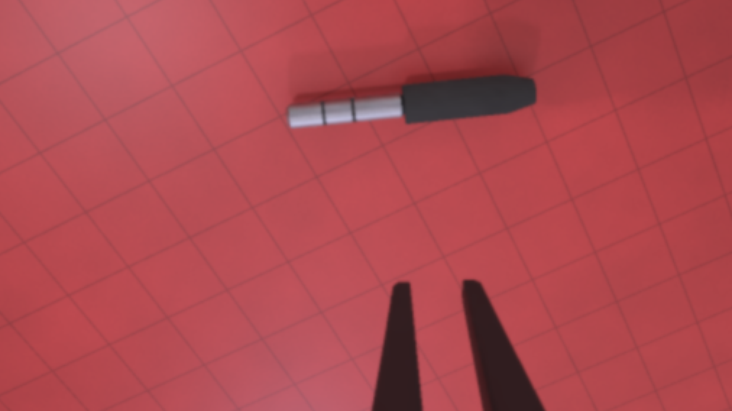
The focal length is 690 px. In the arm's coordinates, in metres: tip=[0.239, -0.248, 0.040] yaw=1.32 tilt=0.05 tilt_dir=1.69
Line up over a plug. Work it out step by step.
Plug: at (423, 102)
Going straight down, the gripper lands at: (402, 142)
Offset right in the image ≈ 0.005 m
Offset up in the image ≈ 0.015 m
Image right, in the arm's axes = (cos(yaw), sin(yaw)) = (cos(1.32), sin(1.32)) = (0.248, 0.969)
Image up, in the arm's axes = (-sin(yaw), cos(yaw)) = (-0.969, 0.248)
Move = offset right * image right + offset up * image up = 0.005 * (0.248, 0.969) + 0.015 * (-0.969, 0.248) = (-0.013, 0.009) m
New position = tip + move = (0.239, -0.248) + (-0.013, 0.009) = (0.226, -0.239) m
Distance to move = sqrt((-0.013)^2 + 0.009^2) = 0.016 m
Lined up to begin with (within 0.02 m)? 0.016 < 0.02, so yes
